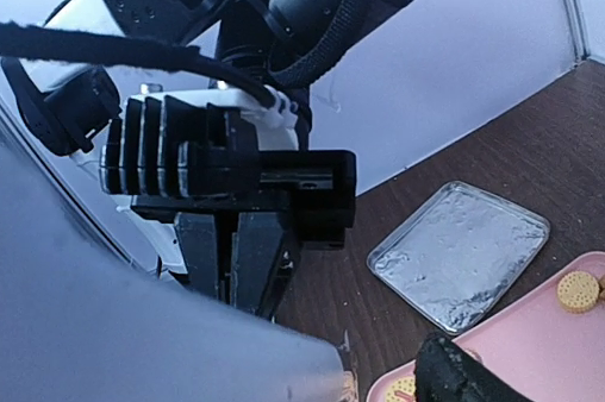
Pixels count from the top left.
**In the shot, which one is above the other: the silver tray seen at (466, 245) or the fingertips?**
The silver tray seen at (466, 245) appears above the fingertips in the shot.

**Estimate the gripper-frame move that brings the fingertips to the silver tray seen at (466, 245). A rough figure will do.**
Shift 26 centimetres to the right, 21 centimetres down and 30 centimetres forward.

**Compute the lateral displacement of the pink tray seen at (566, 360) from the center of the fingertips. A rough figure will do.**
Around 29 centimetres to the right.

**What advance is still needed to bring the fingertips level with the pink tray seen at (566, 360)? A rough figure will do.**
10 centimetres in the pointing direction.

